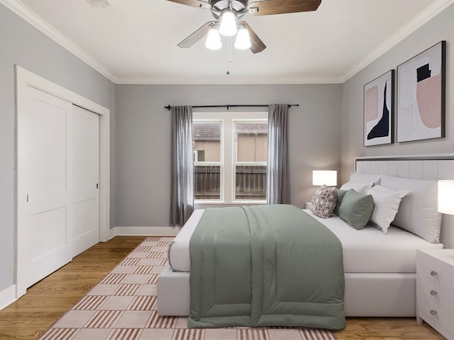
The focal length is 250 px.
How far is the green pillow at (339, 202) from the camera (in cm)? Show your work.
Edge pixels: (343, 189), (333, 214)
Real size ≈ 30.9 cm
Apparent size = √((343 − 333)² + (214 − 189)²) = 27 px
Distance from the camera = focal length × real size ÷ apparent size = 250 × 30.9 ÷ 27 = 286.1 cm
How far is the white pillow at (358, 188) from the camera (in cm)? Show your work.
Edge pixels: (341, 186), (370, 187)
Real size ≈ 34.1 cm
Apparent size = √((370 − 341)² + (187 − 186)²) = 29 px
Distance from the camera = focal length × real size ÷ apparent size = 250 × 34.1 ÷ 29 = 294.0 cm
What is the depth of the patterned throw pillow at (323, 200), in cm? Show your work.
Edge pixels: (323, 185), (323, 218)
Real size ≈ 37.3 cm
Apparent size = 218 − 185 = 33 px
Distance from the camera = focal length × real size ÷ apparent size = 250 × 37.3 ÷ 33 = 282.6 cm
